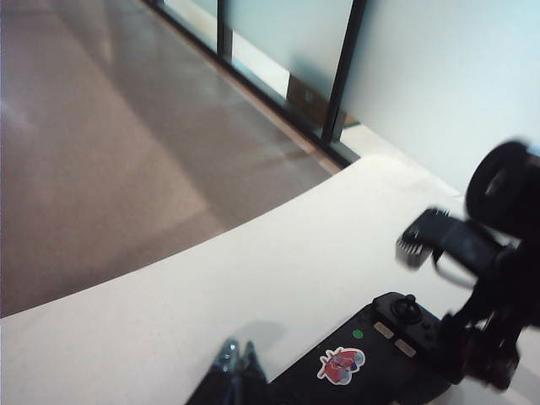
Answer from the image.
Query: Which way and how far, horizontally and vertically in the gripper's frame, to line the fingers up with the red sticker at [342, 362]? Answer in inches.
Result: Move the gripper 3 in right and 9 in down.
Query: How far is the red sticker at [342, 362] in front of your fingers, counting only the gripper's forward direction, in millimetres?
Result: 179 mm more.
